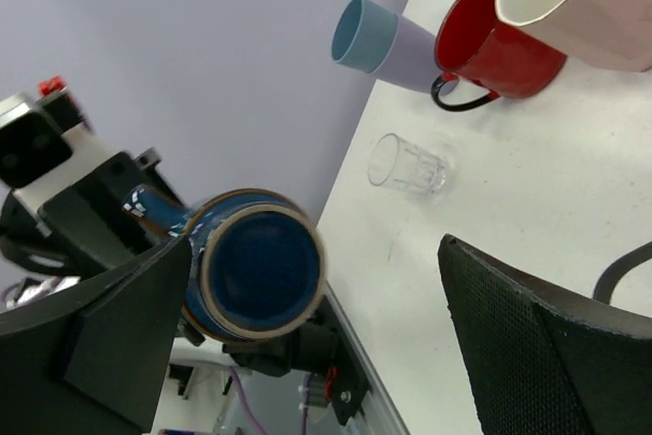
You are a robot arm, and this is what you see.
To come at the red cup from its side facing away from the gripper, should you approach it from its right or left, in the camera's view? Right
Measuring sideways from the red cup, which edge of the frame, right or left, could a ruler reach in the shortest distance? Right
Would a camera move just long enough to touch the dark blue mug be too short to touch the red cup? Yes
If this were one lens of a stereo pair, which would show the larger disparity between left and right images: the red cup or the dark blue mug? The dark blue mug
